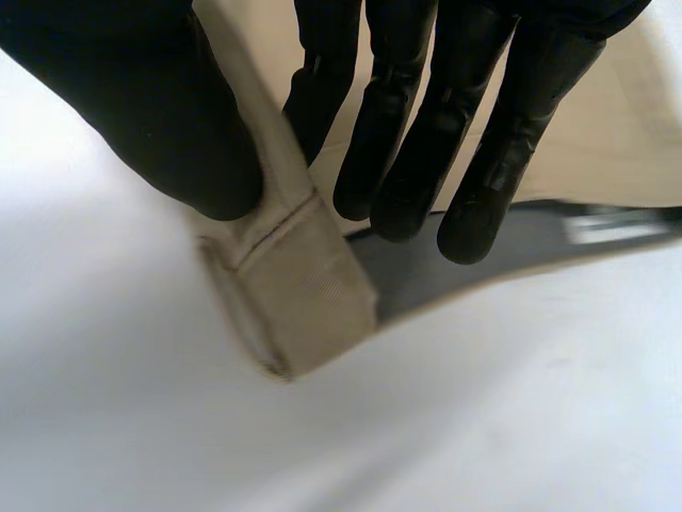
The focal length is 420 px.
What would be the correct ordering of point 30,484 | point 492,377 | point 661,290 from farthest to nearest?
point 661,290
point 492,377
point 30,484

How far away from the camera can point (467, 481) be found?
18.3 centimetres

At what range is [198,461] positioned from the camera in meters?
0.17

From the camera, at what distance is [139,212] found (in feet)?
0.60

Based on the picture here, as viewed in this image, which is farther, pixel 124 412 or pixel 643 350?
pixel 643 350

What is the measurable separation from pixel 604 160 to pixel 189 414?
0.960ft

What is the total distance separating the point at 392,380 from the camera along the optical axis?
0.623 feet

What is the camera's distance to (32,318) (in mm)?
164

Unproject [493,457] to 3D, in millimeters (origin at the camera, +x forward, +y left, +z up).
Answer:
(190, -71, -93)

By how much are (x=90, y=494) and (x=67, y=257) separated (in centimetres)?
9.2

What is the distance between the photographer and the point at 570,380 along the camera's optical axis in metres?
0.22

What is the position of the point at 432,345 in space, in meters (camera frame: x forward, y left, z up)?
(0.196, -0.044, -0.043)

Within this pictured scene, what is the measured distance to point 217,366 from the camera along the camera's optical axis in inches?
6.90

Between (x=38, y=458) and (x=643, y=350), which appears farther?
(x=643, y=350)

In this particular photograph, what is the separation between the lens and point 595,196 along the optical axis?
26.5cm

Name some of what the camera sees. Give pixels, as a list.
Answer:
- shorts (292, 288)

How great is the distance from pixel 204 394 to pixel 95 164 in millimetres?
110

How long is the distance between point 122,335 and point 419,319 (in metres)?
0.13
